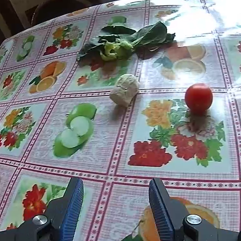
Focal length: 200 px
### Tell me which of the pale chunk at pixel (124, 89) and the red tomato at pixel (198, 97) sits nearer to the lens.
red tomato

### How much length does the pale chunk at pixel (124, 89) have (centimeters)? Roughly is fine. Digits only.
4

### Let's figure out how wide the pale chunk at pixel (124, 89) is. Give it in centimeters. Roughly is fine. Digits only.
3

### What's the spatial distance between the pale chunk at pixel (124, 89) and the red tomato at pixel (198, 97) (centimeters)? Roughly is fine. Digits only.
9

